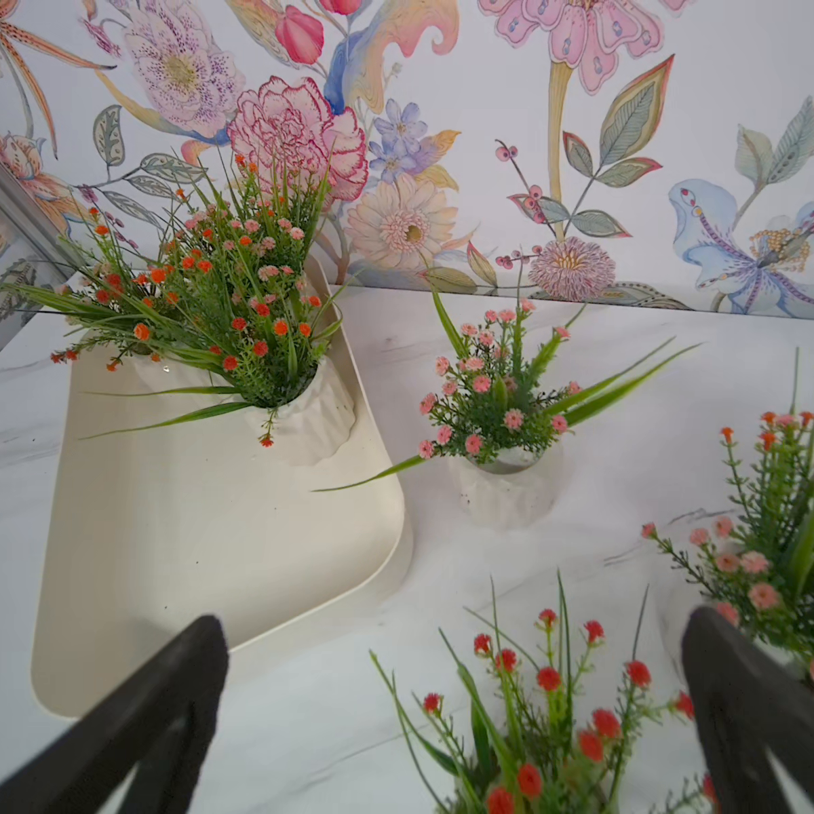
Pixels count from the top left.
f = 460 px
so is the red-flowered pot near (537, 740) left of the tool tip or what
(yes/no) no
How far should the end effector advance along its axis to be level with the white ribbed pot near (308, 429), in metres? 0.265 metres
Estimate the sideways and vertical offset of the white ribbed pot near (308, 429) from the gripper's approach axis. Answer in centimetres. left: 12.0 centimetres / down: 11.0 centimetres
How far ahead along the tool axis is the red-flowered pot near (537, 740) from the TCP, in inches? 1.7 inches
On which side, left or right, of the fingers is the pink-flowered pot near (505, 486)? right
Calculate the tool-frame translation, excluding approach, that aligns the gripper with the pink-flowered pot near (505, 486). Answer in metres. right: 0.038 metres / down: 0.110 metres
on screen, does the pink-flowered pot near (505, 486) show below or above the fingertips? above
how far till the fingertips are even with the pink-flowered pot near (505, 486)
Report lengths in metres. 0.194 metres
